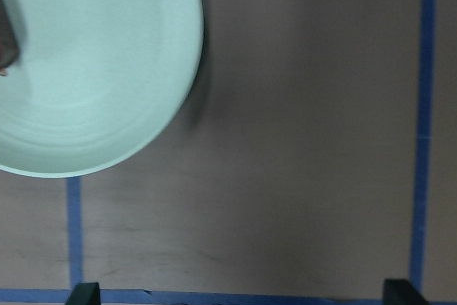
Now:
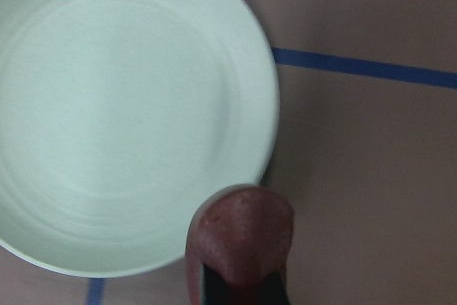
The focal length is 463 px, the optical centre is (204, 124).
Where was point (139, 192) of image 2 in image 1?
[95, 99]
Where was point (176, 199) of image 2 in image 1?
[130, 101]
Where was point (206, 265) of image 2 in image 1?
on the gripper
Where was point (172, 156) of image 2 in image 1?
[122, 62]
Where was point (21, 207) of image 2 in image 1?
out of view
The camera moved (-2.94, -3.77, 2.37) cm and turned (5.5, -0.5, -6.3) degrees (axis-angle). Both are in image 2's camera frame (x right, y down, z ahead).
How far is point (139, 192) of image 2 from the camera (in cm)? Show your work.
In image 1: (95, 99)
Lens distortion: small
Corrected for the turn = (95, 99) rotated by (-5.5, 0.5, 6.3) degrees = (100, 132)
Disparity in y = 132 - 192 = -60 px
Pixels from centre = 132 - 124 = 8 px
Depth = (focal length * move down - pixels from centre * move ahead) / disparity = (463 * (-3.77) - 8 * 2.37) / (-60) = (-1745.51 - 18.96) / (-60) = -1764.47 / (-60) = 29.4 cm
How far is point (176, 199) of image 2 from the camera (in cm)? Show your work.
In image 1: (130, 101)
Lens distortion: small
Corrected for the turn = (130, 101) rotated by (-5.5, 0.5, 6.3) degrees = (135, 138)
Disparity in y = 138 - 199 = -61 px
Pixels from centre = 138 - 124 = 14 px
Depth = (focal length * move down - pixels from centre * move ahead) / disparity = (463 * (-3.77) - 14 * 2.37) / (-61) = (-1745.51 - 33.18) / (-61) = -1778.69 / (-61) = 29.2 cm
